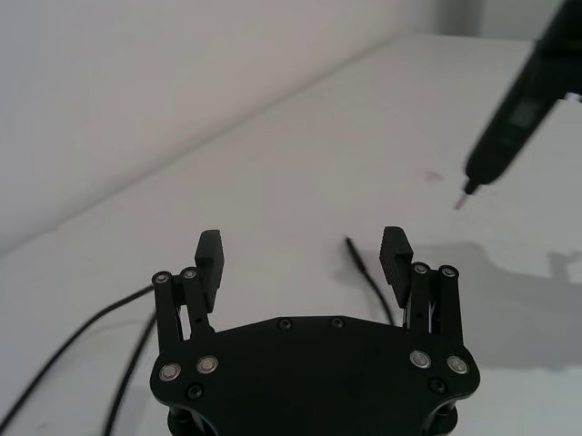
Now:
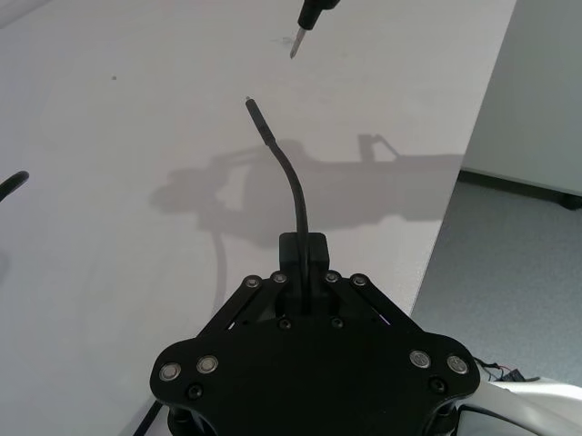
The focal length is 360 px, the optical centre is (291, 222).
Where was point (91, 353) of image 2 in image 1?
out of view
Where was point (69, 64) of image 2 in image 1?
[229, 187]
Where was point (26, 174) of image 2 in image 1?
hidden
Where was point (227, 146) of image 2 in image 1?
[358, 284]
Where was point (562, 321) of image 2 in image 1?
out of view
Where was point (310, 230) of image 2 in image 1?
hidden
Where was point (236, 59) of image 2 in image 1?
[376, 192]
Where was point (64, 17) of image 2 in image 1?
[234, 146]
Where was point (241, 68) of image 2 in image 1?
[380, 201]
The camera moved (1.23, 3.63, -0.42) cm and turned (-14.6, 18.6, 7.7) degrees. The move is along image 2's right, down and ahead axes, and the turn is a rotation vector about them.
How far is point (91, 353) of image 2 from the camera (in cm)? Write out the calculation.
Same point in image 1: out of view, so can't triangulate
Estimated depth ≈ 20.7 cm
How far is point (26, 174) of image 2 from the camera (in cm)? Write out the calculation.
Same point in image 1: hidden, so can't triangulate
Estimated depth ≈ 27.9 cm
